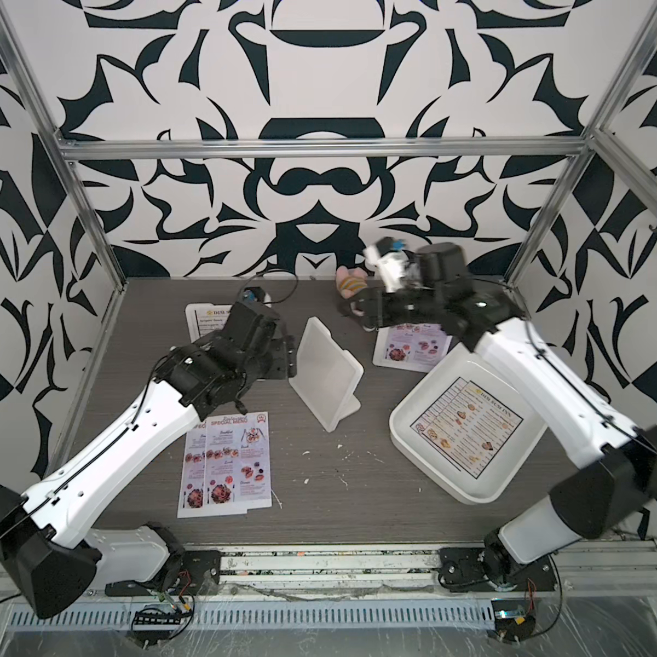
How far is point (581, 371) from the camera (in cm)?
96.2
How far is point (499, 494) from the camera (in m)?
0.774
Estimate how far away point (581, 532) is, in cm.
47.9
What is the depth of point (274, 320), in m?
0.547
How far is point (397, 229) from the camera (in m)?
1.155
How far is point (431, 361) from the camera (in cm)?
99.9
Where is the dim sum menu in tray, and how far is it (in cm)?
(467, 426), 93.2 cm
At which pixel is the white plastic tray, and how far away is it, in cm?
(456, 425), 93.9 cm
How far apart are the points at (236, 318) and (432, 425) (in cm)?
60.0
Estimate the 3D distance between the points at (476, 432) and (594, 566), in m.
0.302
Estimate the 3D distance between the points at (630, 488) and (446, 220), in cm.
81.7
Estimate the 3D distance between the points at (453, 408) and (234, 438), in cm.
50.8
